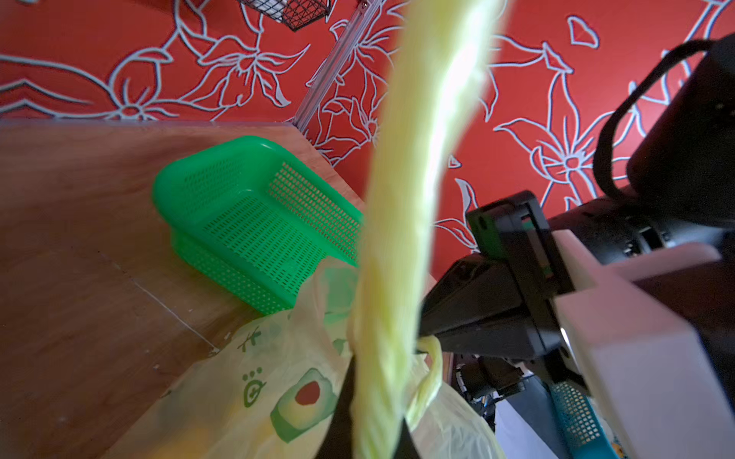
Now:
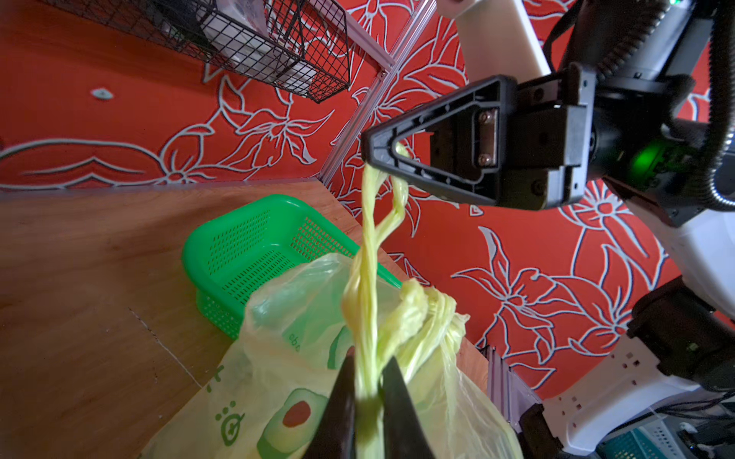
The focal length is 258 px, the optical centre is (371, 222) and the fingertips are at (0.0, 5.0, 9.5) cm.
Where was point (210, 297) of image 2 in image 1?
[190, 239]
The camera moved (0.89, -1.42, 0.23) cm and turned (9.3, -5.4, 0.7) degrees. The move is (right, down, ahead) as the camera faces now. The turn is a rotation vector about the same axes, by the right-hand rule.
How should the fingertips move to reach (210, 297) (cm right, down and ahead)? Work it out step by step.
In image 1: (190, 239)
Lens distortion: small, but non-square pixels can throw off triangulation
Estimated depth ≈ 28.4 cm
Right of the camera ≈ -17.8 cm
Down from the camera ≈ 7.8 cm
From the fingertips = (right, down, depth) − fingertips = (-17.8, 7.8, 28.4) − (0.0, 5.0, 9.5) = (-17.8, 2.8, 18.9) cm
If I closed now, would that point be between the fingertips? no
